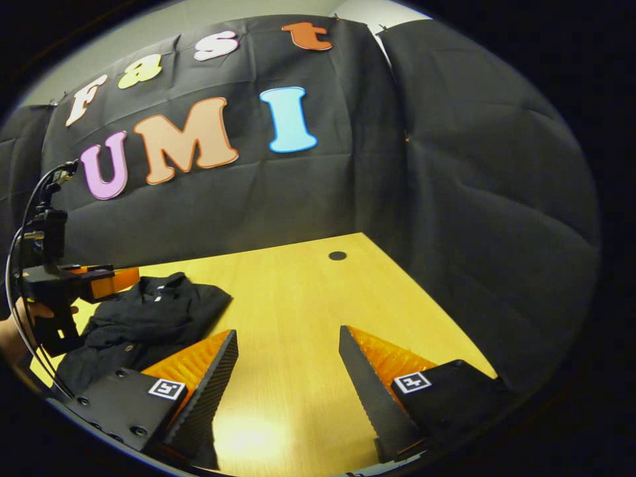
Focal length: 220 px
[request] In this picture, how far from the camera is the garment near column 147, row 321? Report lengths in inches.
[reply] 14.2 inches
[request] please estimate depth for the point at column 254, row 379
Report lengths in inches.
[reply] 10.3 inches
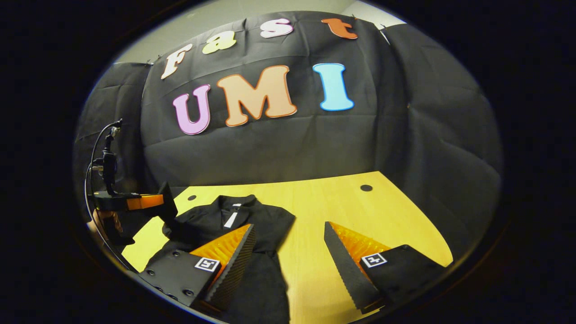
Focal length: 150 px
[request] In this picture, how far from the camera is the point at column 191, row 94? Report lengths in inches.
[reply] 23.4 inches
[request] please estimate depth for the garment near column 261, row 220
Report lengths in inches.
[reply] 18.0 inches
